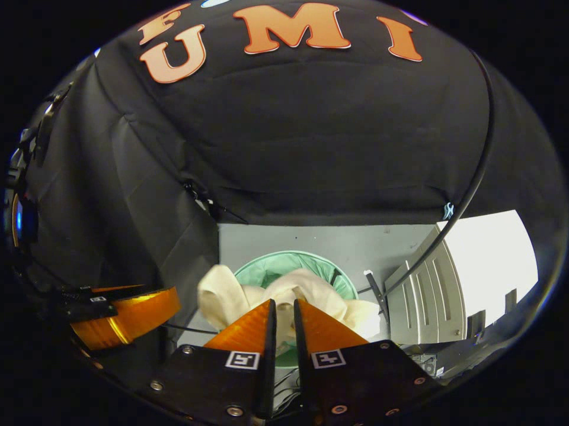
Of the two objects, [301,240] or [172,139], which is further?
[301,240]

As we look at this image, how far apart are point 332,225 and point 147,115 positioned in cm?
111.8

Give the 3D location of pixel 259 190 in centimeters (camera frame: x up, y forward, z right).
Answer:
(11.8, 85.0, -11.5)

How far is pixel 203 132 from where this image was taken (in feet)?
2.076

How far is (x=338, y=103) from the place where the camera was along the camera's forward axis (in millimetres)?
537

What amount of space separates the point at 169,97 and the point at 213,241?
34.32 inches

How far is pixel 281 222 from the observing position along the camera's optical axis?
1.013 meters

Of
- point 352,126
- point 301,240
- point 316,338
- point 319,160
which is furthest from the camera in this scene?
point 301,240

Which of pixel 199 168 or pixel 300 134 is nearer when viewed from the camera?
pixel 300 134

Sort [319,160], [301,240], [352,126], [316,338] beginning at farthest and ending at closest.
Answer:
1. [301,240]
2. [319,160]
3. [352,126]
4. [316,338]

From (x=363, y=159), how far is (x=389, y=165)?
0.136 meters

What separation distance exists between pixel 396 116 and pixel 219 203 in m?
0.931

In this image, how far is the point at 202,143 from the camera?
0.669 m

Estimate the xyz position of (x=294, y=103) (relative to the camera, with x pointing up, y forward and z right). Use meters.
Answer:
(0.429, 0.551, 0.038)

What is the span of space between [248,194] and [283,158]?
270 millimetres

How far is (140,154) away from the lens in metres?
0.606

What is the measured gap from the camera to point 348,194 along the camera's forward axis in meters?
0.852

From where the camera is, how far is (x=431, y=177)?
72.9cm

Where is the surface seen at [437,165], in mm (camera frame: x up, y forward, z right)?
(270, 676, 754)

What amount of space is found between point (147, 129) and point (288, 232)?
3.075 ft

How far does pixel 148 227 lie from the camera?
648 millimetres

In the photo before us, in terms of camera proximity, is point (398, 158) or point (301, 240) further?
point (301, 240)

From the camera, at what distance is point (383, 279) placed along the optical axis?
2.770 feet
